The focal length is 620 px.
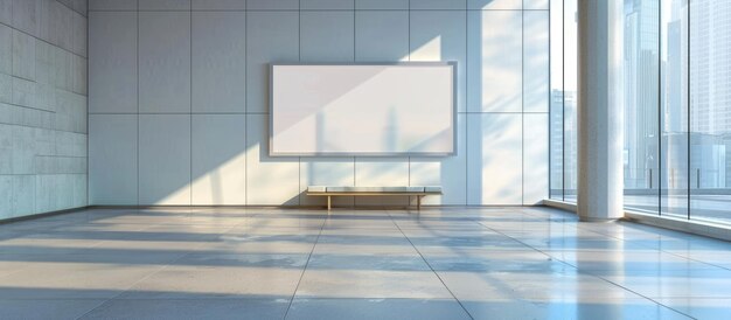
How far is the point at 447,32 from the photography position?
14.5 m

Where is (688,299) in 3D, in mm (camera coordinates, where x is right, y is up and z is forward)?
(2334, -1009, 4496)

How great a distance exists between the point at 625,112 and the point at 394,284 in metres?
7.65

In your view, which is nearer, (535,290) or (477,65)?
(535,290)

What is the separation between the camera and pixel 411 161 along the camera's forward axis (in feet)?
47.5

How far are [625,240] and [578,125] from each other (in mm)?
3553

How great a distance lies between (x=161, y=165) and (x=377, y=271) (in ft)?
32.8

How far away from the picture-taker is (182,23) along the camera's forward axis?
47.5ft

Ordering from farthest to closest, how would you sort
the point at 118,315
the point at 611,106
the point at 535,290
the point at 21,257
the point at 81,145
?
the point at 81,145 → the point at 611,106 → the point at 21,257 → the point at 535,290 → the point at 118,315

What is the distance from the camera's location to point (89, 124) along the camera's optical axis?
1438 cm

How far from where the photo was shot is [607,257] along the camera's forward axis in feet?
21.6

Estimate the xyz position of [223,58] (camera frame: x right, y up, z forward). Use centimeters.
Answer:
(-329, 234, 1441)

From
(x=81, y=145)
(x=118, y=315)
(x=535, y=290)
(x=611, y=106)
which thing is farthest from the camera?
(x=81, y=145)

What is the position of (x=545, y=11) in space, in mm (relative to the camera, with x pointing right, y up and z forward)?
(4232, 3492, 14586)

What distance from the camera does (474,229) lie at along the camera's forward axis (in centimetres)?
957

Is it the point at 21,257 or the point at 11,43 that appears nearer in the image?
the point at 21,257

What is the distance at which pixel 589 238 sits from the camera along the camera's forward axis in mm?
8297

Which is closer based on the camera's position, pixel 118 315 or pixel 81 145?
pixel 118 315

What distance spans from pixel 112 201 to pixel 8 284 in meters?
9.76

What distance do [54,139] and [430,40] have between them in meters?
8.41

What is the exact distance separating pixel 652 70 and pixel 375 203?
666 centimetres

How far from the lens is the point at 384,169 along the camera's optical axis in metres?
14.5

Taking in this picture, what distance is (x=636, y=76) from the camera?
10.7 m
